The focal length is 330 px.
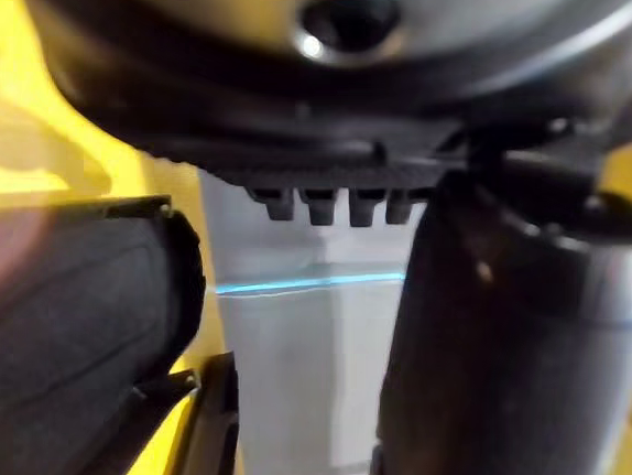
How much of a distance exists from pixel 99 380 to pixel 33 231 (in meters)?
0.091

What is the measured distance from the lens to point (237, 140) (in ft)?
0.195

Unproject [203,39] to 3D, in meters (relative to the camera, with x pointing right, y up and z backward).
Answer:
(-0.015, 0.027, -0.047)

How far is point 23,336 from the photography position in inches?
6.31

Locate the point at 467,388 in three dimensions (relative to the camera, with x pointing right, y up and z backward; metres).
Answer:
(0.021, -0.021, -0.043)

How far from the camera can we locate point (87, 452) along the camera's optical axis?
6.98 inches

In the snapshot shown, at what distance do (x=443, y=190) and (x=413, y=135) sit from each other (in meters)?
0.010

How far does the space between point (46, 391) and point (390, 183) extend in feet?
0.631

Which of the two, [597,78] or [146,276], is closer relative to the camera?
[597,78]

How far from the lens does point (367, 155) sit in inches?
2.37

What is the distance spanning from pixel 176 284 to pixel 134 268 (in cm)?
5.9

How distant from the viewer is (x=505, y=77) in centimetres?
4.3

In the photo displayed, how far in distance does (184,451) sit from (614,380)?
41.0 centimetres

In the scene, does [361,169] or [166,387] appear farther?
[166,387]

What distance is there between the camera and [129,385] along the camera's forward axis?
22.7cm

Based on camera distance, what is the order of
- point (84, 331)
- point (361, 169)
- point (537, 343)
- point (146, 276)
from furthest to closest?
point (146, 276) → point (84, 331) → point (361, 169) → point (537, 343)

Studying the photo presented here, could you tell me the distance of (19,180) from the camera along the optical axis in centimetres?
18.8

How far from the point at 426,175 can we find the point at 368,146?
0.047ft

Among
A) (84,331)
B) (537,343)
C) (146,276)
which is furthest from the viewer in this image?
(146,276)

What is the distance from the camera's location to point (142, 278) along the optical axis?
27.0 centimetres

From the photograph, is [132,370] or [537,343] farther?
[132,370]

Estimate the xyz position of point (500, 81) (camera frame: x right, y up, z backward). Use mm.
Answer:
(25, 21, -44)

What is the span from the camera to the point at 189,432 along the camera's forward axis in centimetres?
35.9
